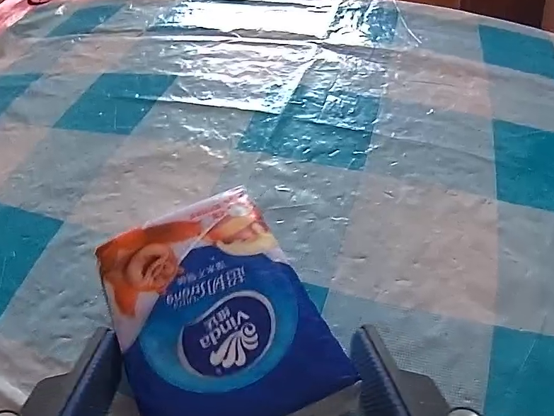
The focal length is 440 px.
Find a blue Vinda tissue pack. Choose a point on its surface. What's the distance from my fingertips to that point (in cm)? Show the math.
Where the fingertips would meet: at (244, 345), depth ≈ 12.9 cm
Blue Vinda tissue pack: at (235, 364), depth ≈ 10.1 cm
Forward = object depth - fingertip depth = 10.1 - 12.9 = -2.8 cm
Right of the fingertips ≈ -0.3 cm
Down from the fingertips ≈ -0.3 cm
Distance = √(forward² + right² + down²) = √((-2.8)² + (-0.3)² + (-0.3)²) = 2.8 cm
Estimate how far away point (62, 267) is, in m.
0.161
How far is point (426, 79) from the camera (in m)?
0.207
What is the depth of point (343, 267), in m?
0.144
